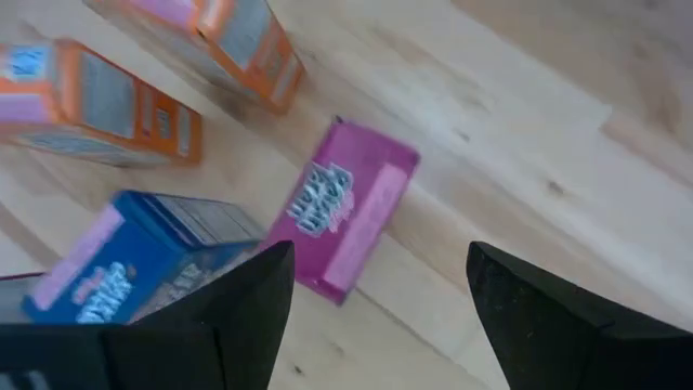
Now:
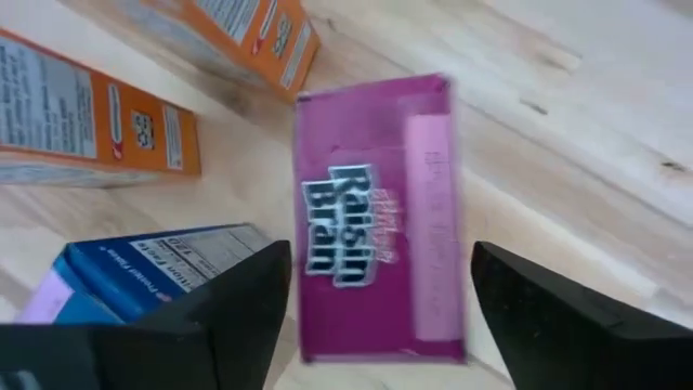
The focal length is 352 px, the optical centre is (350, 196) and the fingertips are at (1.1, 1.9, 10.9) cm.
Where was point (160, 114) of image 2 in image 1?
[176, 112]
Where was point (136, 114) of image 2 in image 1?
[160, 110]
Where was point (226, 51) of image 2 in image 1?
[235, 75]
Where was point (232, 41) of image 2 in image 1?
[239, 69]
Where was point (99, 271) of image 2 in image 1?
[141, 209]
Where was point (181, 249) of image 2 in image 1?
[188, 208]
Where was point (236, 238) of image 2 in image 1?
[226, 213]
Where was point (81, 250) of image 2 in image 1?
[131, 197]
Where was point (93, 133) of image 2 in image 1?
[132, 121]
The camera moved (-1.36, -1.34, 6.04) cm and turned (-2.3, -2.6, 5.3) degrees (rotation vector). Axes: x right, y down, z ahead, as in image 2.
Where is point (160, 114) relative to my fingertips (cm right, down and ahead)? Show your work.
Match in image 1: (176, 112)
Lens distortion: small
With the camera's turn undone = (176, 112) rotated by (2.3, 2.6, -5.3) degrees = (186, 115)
Disparity in x = 186 - 160 = 26 px
Pixels from centre = 186 - 350 = -164 px
Depth = (focal length · move right - pixels from centre · move ahead) / disparity = (352 · (-1.36) - (-164) · 6.04) / 26 = (-478.72 - (-990.56)) / 26 = 511.84 / 26 = 19.7 cm
Right of the camera = (x - centre x) · depth / focal length = (160 - 350) · 19.7 / 352 = -10.6 cm
Down from the camera = (y - centre y) · depth / focal length = (114 - 196) · 19.7 / 352 = -4.6 cm
From the fingertips = (right, down, depth) - fingertips = (-10.6, -4.6, 19.7) - (1.1, 1.9, 10.9) = (-11.7, -6.5, 8.8) cm
Between the fingers? no
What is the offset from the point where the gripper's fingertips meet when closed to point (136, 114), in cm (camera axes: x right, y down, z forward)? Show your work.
Match in image 1: (160, 110)
Lens distortion: small
With the camera's turn undone = (160, 110) rotated by (2.3, 2.6, -5.3) degrees = (171, 114)
Disparity in x = 171 - 136 = 35 px
Pixels from centre = 171 - 350 = -179 px
Depth = (focal length · move right - pixels from centre · move ahead) / disparity = (352 · (-1.36) - (-179) · 6.04) / 35 = (-478.72 - (-1081.16)) / 35 = 602.44 / 35 = 17.2 cm
Right of the camera ≈ -10.6 cm
Down from the camera ≈ -4.1 cm
From the fingertips = (right, down, depth) - fingertips = (-10.6, -4.1, 17.2) - (1.1, 1.9, 10.9) = (-11.7, -6.0, 6.3) cm
Between the fingers? no
